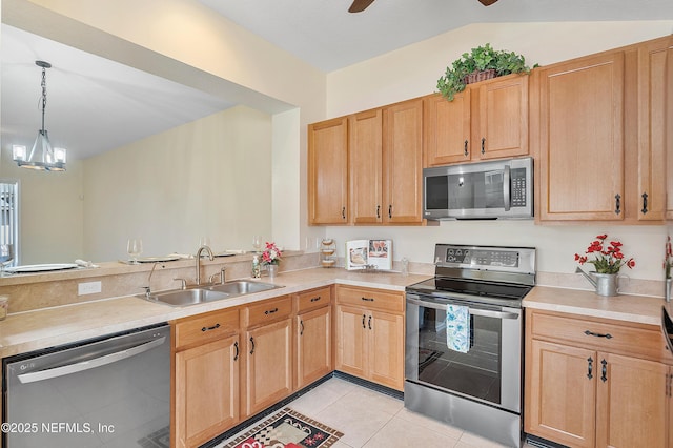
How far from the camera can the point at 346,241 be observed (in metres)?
3.53

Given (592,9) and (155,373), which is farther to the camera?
(592,9)

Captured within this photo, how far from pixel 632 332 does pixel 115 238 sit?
25.7ft

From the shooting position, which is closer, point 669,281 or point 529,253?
point 669,281

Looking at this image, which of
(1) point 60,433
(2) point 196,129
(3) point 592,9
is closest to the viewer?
(1) point 60,433

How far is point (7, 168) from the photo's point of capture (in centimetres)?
662

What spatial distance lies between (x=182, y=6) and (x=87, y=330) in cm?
214

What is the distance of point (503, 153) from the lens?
2316mm

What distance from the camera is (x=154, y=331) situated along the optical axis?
1.74m

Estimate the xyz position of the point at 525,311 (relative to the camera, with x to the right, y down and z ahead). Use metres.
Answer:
(1.18, 0.55, 2.06)

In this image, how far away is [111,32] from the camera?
1931mm

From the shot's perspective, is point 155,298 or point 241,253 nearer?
point 155,298

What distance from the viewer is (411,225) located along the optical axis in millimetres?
2809

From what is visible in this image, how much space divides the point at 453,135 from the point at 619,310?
151 cm

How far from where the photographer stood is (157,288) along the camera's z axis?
2.35 m

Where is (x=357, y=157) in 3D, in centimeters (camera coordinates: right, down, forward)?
(19, -62, 308)

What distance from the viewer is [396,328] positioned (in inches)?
101

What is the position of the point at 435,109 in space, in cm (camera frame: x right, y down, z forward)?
(79, -91, 262)

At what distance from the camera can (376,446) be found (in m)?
2.08

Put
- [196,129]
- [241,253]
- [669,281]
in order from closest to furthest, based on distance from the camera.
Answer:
[669,281]
[241,253]
[196,129]

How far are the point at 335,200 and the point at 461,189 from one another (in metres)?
1.20

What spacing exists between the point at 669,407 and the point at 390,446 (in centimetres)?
143

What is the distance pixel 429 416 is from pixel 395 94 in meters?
2.79
